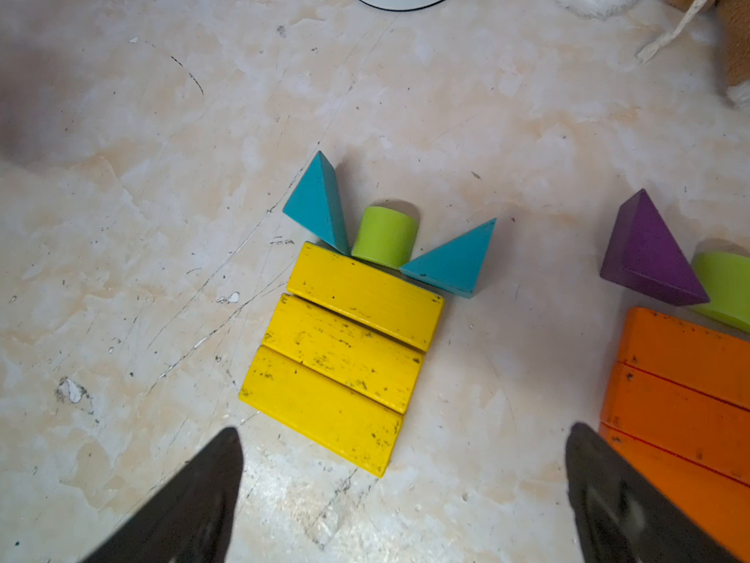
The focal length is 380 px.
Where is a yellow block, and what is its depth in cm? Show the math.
Position in the image: (333, 416)
Opposite edges: (247, 373), (393, 448)
Size in pixels = √((393 - 247)² + (448 - 373)²) = 164 px
Actual size ≈ 8.9 cm
Depth = focal length · actual size / size in pixels = 380 · 8.9 / 164 = 20.6 cm
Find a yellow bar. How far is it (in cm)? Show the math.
Position in the image: (348, 353)
Opposite edges: (272, 319), (415, 385)
Size in pixels = √((415 - 272)² + (385 - 319)²) = 157 px
Actual size ≈ 8.8 cm
Depth = focal length · actual size / size in pixels = 380 · 8.8 / 157 = 21.3 cm
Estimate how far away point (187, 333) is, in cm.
24.0
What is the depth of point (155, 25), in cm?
30.2
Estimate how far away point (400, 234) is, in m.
0.22
